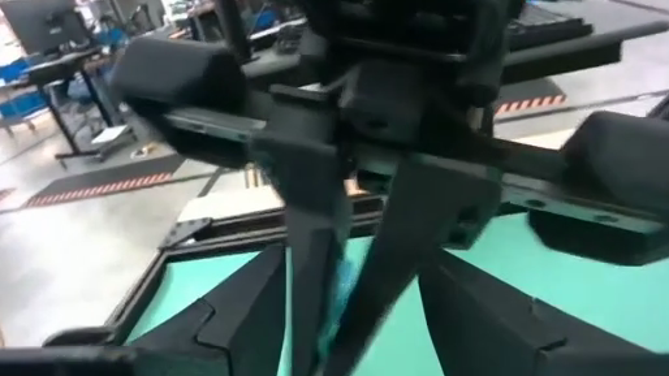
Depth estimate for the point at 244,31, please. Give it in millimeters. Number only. 853
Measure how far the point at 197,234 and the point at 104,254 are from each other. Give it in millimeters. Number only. 2226
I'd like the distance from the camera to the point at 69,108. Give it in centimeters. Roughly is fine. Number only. 433
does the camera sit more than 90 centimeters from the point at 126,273 Yes
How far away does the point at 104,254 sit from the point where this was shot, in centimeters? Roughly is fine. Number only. 242
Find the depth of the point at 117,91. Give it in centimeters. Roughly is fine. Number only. 13
